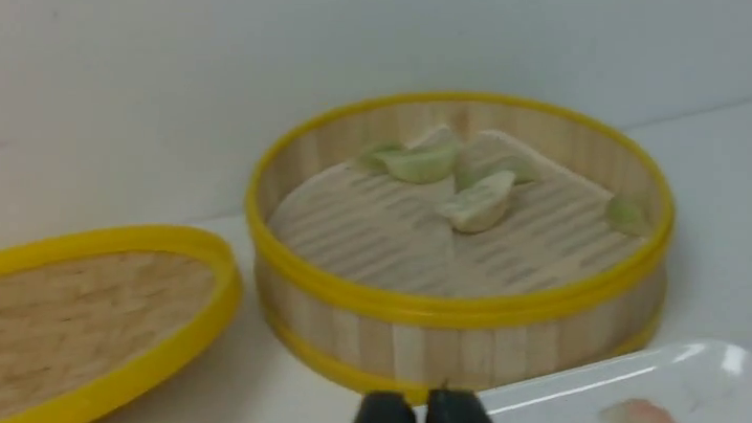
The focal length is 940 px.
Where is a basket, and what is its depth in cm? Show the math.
Location: (458, 338)
Endpoints: (255, 254), (675, 227)
Size in the image = √((675 − 255)² + (254 − 227)²) = 421 px
Actual size ≈ 23.4 cm
Depth = focal length × actual size / size in the image = 940 × 23.4 / 421 = 52.2 cm
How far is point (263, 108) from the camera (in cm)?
64.8
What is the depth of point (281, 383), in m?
0.522
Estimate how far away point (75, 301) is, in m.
0.540
